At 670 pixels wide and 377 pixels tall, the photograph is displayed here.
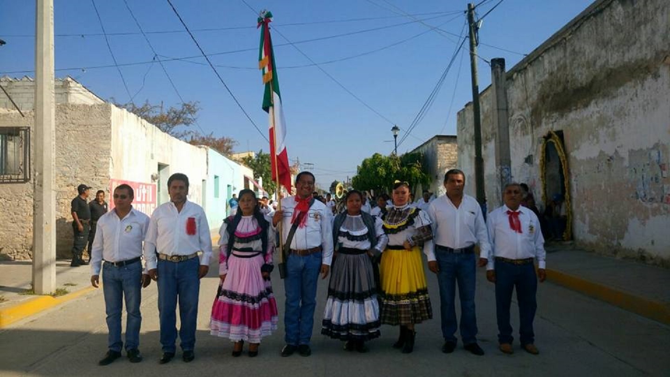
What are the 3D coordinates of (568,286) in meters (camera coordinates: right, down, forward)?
(4.16, 1.75, 9.55)

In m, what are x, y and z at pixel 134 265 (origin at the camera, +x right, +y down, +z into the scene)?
(-2.00, 0.77, 5.36)

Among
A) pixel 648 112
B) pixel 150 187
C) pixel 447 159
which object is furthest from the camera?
pixel 447 159

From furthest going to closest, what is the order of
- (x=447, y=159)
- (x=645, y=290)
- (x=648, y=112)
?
(x=447, y=159)
(x=648, y=112)
(x=645, y=290)

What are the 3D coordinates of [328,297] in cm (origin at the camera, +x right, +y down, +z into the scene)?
(-6, 112, 550)

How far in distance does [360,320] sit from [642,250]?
25.2 feet

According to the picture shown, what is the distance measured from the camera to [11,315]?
7.27 meters

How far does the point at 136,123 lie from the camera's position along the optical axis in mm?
15375

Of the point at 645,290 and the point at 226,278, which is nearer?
the point at 226,278

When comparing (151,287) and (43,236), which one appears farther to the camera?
(151,287)

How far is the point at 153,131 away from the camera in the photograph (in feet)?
55.8

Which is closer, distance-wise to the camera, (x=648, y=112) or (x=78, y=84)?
(x=648, y=112)

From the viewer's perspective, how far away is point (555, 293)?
8922 mm

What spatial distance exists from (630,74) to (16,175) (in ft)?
45.7

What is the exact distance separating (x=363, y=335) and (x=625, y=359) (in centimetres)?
253

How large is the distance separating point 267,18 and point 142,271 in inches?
126

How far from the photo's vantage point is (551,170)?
49.4ft

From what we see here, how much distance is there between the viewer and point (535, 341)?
5.83m

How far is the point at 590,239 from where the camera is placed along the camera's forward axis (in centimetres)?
1264

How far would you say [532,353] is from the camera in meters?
5.35

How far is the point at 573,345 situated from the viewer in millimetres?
5656

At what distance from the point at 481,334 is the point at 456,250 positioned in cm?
134

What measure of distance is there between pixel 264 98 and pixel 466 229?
274 cm
